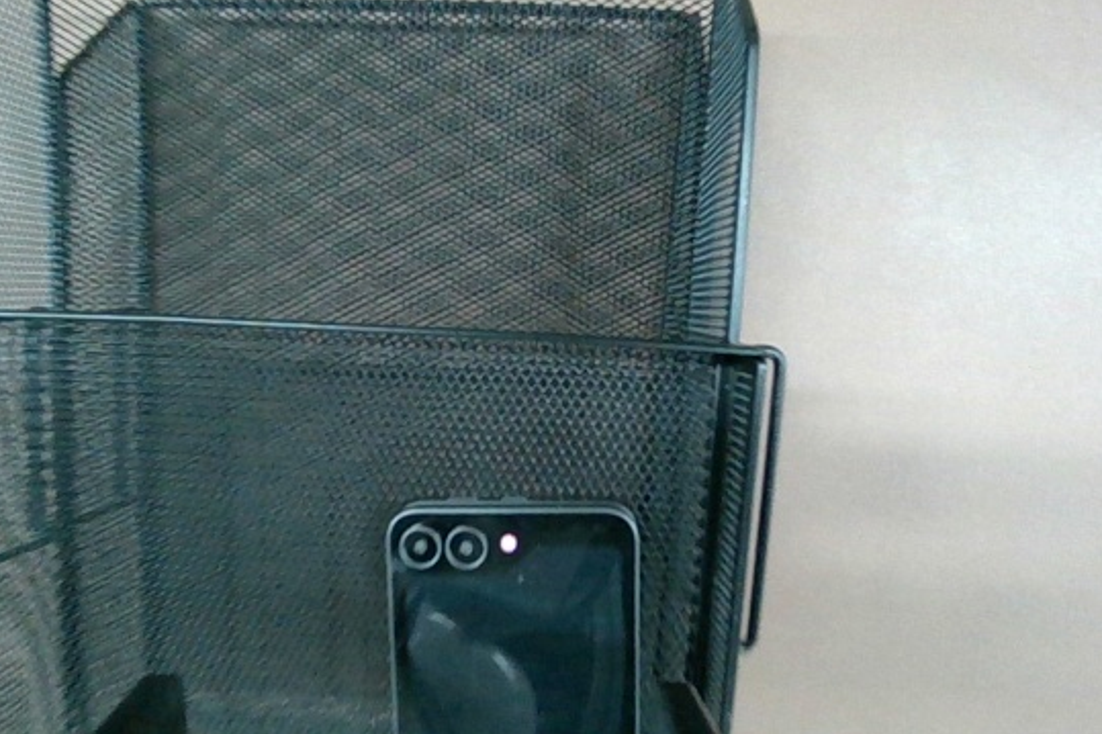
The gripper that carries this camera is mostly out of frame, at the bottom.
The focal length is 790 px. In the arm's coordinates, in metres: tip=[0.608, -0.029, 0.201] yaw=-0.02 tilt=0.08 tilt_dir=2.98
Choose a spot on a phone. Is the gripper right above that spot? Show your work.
Phone: pixel (516, 593)
Where the gripper would land: (454, 598)
Gap right in the picture ≈ 0.018 m
Gap up in the picture ≈ 0.001 m
Picture right, in the arm's axes = (cos(yaw), sin(yaw)) = (cos(-0.02), sin(-0.02)) = (1.000, -0.020)
Picture up, in the arm's axes = (-sin(yaw), cos(yaw)) = (0.020, 1.000)
Move = gap right * picture right + gap up * picture up = 0.018 * (1.000, -0.020) + 0.001 * (0.020, 1.000) = (0.018, 0.001) m
Target = tip + move = (0.608, -0.029) + (0.018, 0.001) = (0.626, -0.028) m
Length of the move = sqrt(0.018^2 + 0.001^2) = 0.018 m
Lined up (within 0.02 m)? 0.018 < 0.02, so yes
